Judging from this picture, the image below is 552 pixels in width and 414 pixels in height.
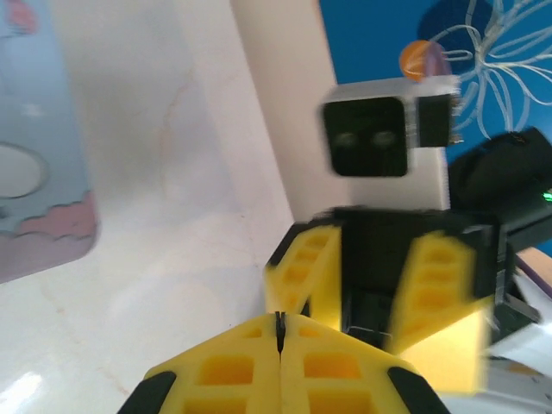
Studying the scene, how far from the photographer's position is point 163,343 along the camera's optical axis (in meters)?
0.27

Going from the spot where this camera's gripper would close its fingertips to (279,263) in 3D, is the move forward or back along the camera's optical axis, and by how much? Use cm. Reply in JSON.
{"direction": "forward", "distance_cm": 5.7}

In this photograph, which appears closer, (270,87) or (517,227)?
(517,227)

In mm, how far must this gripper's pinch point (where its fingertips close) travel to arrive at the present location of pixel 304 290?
41

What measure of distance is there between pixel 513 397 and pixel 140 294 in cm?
35.8

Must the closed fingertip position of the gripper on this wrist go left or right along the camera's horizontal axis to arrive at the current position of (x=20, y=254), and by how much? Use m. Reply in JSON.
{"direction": "left", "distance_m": 0.088}

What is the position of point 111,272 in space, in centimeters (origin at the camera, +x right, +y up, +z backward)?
(-11.5, -4.6, -23.6)

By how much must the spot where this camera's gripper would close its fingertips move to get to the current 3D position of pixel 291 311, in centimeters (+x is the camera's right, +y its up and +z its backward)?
(0.4, -0.3, -2.9)

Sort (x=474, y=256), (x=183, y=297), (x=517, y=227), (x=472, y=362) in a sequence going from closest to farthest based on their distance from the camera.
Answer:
(x=472, y=362) < (x=474, y=256) < (x=517, y=227) < (x=183, y=297)

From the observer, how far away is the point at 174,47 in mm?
359

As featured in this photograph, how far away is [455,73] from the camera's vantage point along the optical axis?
0.52 meters

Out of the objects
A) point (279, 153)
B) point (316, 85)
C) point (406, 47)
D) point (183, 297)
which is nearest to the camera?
point (183, 297)

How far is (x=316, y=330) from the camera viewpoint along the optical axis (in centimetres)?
8.0

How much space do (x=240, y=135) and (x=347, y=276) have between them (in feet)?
1.09

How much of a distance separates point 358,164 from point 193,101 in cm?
26.3

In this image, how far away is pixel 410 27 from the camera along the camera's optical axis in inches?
20.20

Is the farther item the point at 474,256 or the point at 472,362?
the point at 474,256

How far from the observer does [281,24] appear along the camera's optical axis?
0.55m

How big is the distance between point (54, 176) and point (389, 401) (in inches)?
5.32

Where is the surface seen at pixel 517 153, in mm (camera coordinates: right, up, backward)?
(149, 32, -207)

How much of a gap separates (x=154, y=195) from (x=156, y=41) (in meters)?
0.16

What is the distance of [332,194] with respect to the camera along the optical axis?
63.9 centimetres

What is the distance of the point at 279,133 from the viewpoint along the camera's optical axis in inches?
24.31

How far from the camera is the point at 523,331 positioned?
246 millimetres

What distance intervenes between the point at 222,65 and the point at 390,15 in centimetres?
27.4

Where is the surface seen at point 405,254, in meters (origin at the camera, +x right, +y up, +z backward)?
(0.065, -0.024, -0.170)

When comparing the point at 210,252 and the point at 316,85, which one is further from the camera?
the point at 316,85
